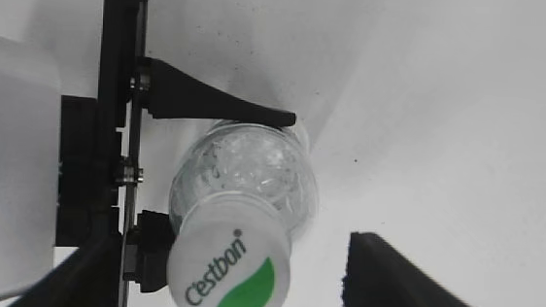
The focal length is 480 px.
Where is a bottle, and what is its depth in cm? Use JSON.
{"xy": [222, 218], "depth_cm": 12.0}
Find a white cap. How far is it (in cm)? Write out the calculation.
Pixel: (231, 249)
Endpoints: (168, 263), (289, 263)
Apparent size = 289 - 168 = 121 px
True size ≈ 3.0 cm
Depth = focal length · true size / apparent size = 480 · 3.0 / 121 = 11.9 cm
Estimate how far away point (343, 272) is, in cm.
30.4
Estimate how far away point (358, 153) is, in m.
0.288
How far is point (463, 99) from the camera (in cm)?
27.6
